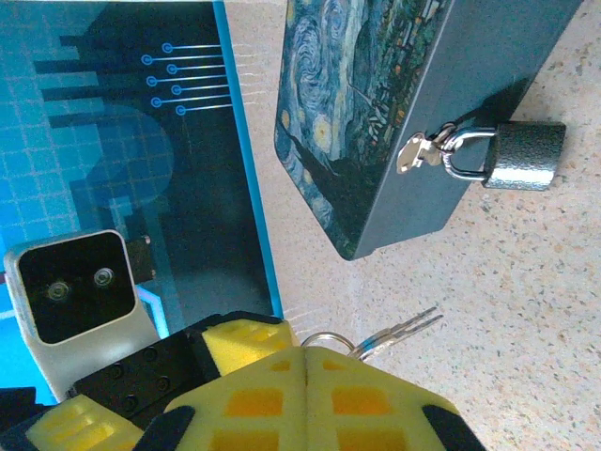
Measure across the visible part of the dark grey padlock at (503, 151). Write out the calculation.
Actual size ≈ 3.1 cm
Endpoints: (503, 123), (503, 188)
Size in pixels = 188 - 123 = 65 px
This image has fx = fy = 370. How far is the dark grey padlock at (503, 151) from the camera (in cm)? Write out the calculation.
Distance = focal length * actual size / size in pixels = 370 * 3.1 / 65 = 17.6 cm
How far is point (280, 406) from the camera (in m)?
0.07
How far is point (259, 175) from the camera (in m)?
0.61
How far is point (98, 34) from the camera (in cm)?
61.7
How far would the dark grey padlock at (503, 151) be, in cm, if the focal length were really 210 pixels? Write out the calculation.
Distance = focal length * actual size / size in pixels = 210 * 3.1 / 65 = 10.0 cm
